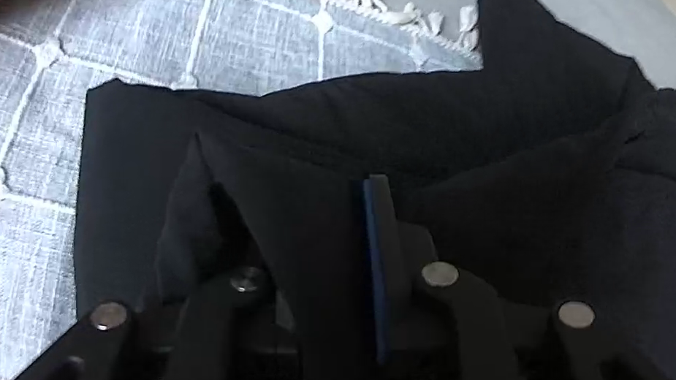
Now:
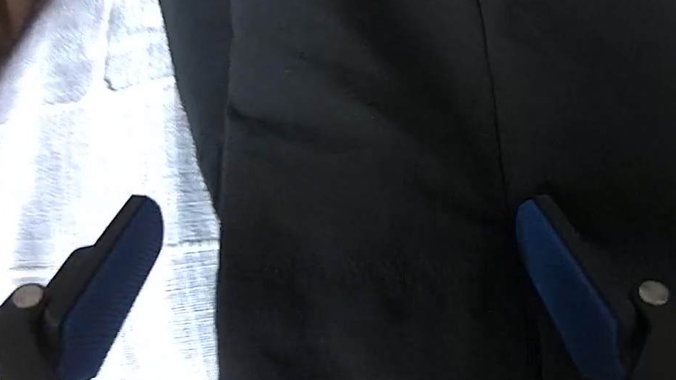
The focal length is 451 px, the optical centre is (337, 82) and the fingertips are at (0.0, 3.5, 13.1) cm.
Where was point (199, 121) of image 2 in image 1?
[86, 276]
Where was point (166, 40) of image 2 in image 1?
[79, 161]
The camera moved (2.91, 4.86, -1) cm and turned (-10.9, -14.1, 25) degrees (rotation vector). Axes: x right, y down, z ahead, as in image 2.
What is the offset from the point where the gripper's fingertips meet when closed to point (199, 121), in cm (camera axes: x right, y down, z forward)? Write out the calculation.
Match in image 1: (86, 276)
Lens distortion: too large to triangulate
Depth by eye: about 14.4 cm
Right of the camera: about -4.6 cm
Down from the camera: about 1.3 cm
From the fingertips = (right, down, depth) - fingertips = (-4.6, 1.3, 14.4) - (0.0, 3.5, 13.1) = (-4.6, -2.2, 1.3) cm
Between the fingers? no
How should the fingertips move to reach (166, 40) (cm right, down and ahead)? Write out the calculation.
Match in image 1: (79, 161)
Lens distortion: too large to triangulate
Depth by eye: about 18.4 cm
Right of the camera: about -7.4 cm
Down from the camera: about -1.8 cm
From the fingertips = (right, down, depth) - fingertips = (-7.4, -1.8, 18.4) - (0.0, 3.5, 13.1) = (-7.4, -5.3, 5.3) cm
Between the fingers? no
